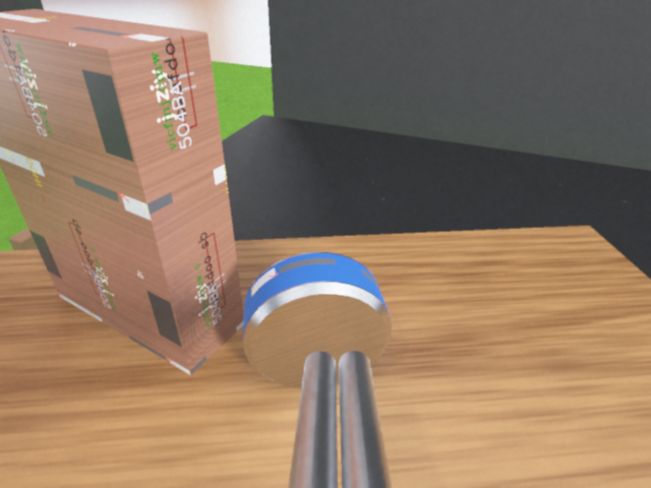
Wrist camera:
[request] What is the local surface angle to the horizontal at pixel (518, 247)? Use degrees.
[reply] 0 deg.
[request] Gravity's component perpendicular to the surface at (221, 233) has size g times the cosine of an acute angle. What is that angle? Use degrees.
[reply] 90 deg.
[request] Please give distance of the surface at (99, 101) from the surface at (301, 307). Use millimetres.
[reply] 132 millimetres.
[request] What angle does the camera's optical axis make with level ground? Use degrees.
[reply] 35 deg.
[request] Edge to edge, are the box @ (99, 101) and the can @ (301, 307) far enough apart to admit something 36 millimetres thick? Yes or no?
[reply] No.
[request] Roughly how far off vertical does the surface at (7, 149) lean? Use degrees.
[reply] 0 deg.
